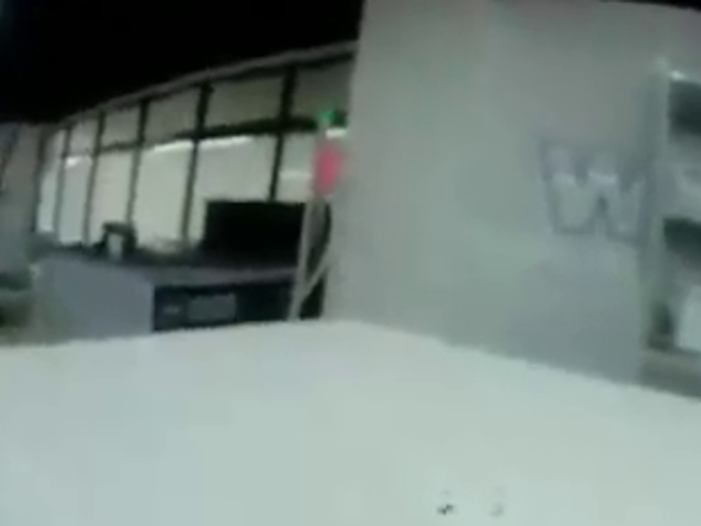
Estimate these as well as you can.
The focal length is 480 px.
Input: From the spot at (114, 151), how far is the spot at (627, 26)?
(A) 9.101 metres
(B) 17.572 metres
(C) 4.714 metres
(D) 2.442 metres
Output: (C) 4.714 metres
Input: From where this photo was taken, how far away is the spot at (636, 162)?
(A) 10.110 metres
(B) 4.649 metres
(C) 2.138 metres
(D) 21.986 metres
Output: (C) 2.138 metres
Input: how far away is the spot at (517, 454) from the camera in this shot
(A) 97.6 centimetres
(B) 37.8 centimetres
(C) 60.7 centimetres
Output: (B) 37.8 centimetres
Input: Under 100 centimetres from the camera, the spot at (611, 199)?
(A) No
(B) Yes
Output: (A) No
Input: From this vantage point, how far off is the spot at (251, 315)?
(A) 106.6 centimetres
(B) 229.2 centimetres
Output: (B) 229.2 centimetres
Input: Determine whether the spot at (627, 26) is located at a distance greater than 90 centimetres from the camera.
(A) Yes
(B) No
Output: (A) Yes
